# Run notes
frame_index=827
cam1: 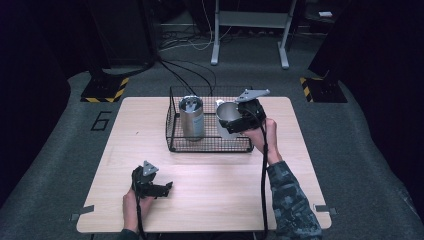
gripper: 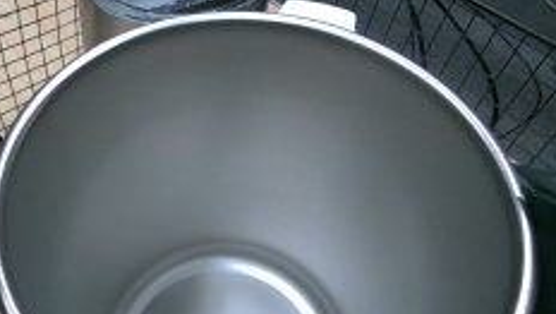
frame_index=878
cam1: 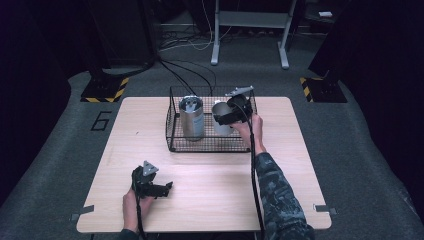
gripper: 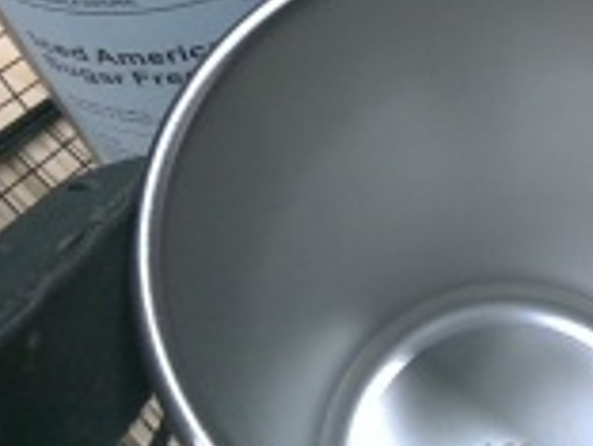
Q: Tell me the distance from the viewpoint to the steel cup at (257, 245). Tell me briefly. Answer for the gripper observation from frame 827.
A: Roughly 131 millimetres.
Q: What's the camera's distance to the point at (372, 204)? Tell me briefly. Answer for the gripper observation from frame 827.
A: Depth: 114 millimetres.
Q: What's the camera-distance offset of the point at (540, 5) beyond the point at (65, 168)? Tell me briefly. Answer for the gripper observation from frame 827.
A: About 1705 millimetres further away.
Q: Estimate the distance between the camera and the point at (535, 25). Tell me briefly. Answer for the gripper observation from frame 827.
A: 1724 millimetres or so.
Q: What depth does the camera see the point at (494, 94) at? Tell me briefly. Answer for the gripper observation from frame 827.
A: Somewhere near 1466 millimetres.
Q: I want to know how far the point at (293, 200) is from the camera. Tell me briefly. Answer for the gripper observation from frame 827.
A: 125 millimetres from the camera.
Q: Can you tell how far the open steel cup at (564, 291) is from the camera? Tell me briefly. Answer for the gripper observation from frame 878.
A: 130 millimetres from the camera.
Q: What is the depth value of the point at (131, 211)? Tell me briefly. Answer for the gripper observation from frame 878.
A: It's 84 millimetres away.
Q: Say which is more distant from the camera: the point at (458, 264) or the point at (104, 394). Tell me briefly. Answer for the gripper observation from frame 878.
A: My answer is the point at (458, 264).
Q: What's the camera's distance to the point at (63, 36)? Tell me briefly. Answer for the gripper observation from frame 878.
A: Maybe 160 millimetres.
